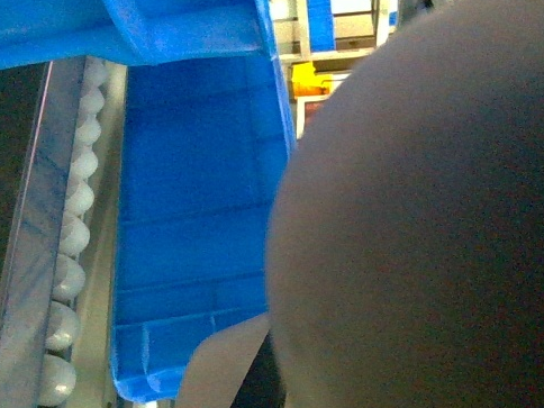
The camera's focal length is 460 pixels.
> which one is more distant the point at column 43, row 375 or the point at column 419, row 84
point at column 43, row 375
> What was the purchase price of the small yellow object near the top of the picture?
The purchase price of the yellow object cannot be determined from the photo.
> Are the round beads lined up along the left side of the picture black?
No, the round beads along the left side are white or pale grey.
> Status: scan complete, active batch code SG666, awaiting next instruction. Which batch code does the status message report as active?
The active batch code is SG666.
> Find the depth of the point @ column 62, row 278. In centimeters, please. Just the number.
30.0
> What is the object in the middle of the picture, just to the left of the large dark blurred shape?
It is an empty blue plastic bin.
